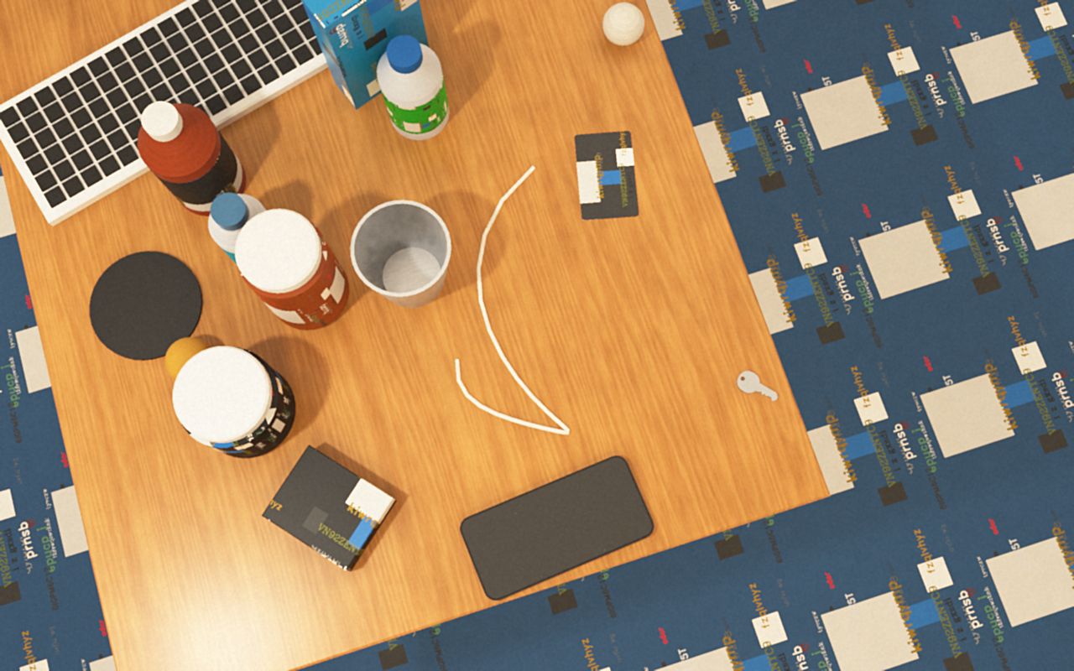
Let me know the depth of the jar at (234, 402). Report lengths in mm.
=> 961 millimeters.
What's the z-distance of the coaster at (145, 304) from the camera, in mm?
=> 1076 millimeters.
If I'm looking through this camera, how far away is the box at (329, 508), in mm?
=> 1010 millimeters.
What is the distance between the camera and the surface at (536, 66), in mm?
=> 1131 millimeters.
In this picture, how far from the camera is the surface at (184, 470), in mm?
=> 1046 millimeters.
Tell which is farther away: the surface at (415, 41) or the surface at (970, 425).
=> The surface at (970, 425).
When you look at this photo, can you tell me which of the two, the surface at (193, 209) or the surface at (914, 87), is positioned farther away from the camera that took it?
=> The surface at (914, 87).
